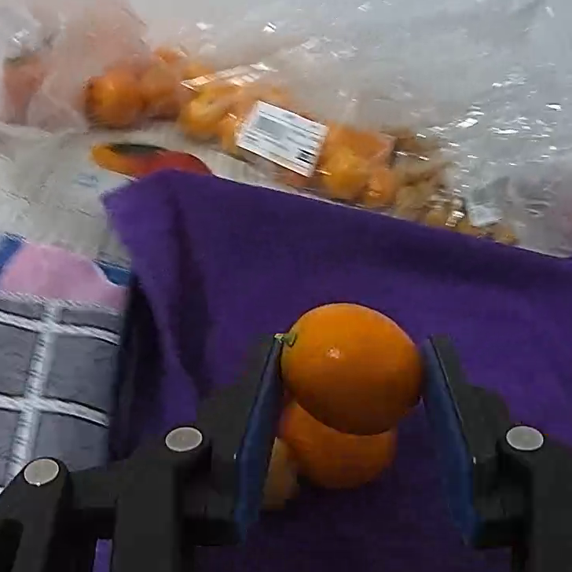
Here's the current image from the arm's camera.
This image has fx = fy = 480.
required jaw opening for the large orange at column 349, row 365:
3.4cm.
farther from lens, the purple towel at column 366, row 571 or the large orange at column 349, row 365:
The purple towel.
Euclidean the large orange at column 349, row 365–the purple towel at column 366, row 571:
10.0cm.
